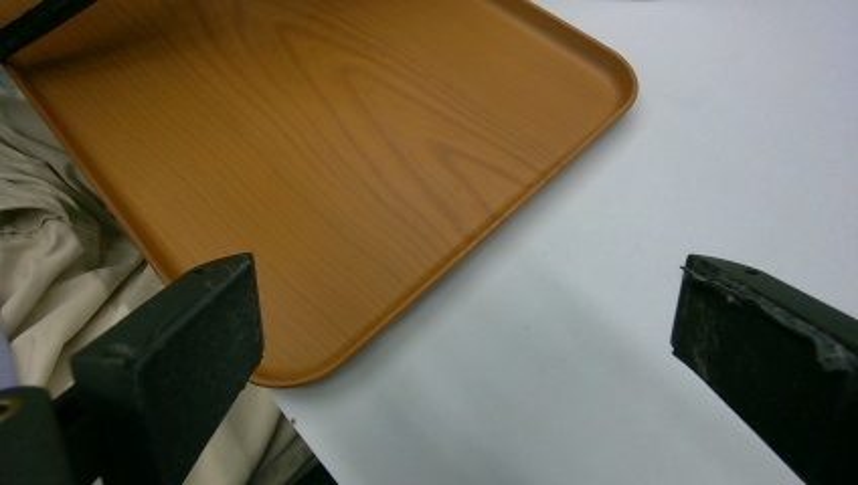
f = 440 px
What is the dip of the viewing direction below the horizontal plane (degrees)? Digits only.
61

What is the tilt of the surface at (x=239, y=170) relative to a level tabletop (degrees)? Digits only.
1

